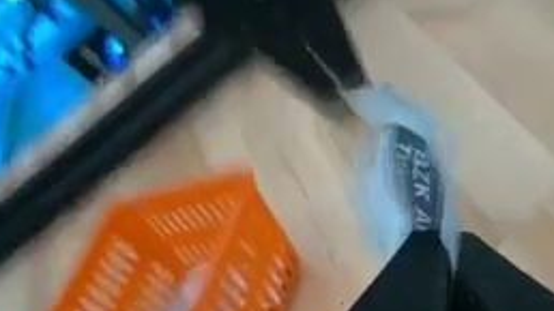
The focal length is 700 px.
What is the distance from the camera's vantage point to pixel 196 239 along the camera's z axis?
380 mm

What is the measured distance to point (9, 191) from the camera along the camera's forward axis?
65.1 cm

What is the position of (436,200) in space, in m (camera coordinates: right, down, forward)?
(0.025, 0.007, 0.108)

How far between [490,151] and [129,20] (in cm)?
174.6

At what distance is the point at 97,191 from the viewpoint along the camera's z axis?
22.74 inches

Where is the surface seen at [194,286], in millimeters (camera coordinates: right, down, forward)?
(-42, 70, 383)

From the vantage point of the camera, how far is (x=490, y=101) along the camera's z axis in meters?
0.33

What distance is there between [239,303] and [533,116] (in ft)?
0.51

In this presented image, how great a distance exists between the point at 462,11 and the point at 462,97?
3.00 inches

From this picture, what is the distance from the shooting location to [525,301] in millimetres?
77

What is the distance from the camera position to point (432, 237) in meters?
0.10

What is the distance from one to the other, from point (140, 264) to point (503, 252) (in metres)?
0.21

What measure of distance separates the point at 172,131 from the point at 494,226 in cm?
32.8

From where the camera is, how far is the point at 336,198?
0.37 m

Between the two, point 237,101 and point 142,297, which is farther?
point 237,101

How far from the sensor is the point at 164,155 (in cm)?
54.4

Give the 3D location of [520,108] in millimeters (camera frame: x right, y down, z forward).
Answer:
(115, -22, 317)

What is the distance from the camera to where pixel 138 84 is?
2.047ft

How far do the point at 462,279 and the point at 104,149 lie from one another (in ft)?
1.71
